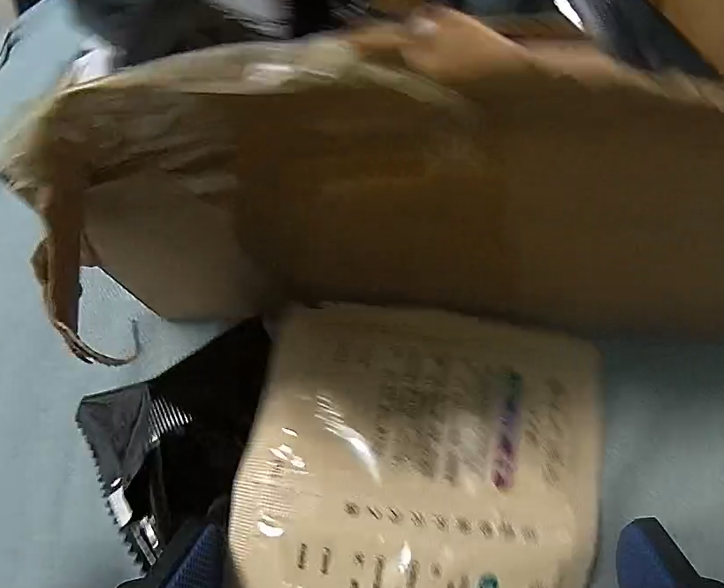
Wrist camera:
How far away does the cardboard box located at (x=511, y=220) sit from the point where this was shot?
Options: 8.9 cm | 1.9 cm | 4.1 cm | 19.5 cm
8.9 cm
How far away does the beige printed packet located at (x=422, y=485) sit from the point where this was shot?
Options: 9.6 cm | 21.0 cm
9.6 cm
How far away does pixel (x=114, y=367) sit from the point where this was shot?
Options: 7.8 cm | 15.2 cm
15.2 cm
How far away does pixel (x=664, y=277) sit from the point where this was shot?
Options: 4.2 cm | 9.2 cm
9.2 cm
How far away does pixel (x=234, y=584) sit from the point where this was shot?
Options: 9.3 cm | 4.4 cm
9.3 cm
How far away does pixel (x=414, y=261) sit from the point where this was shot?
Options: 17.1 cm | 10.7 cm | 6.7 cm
10.7 cm
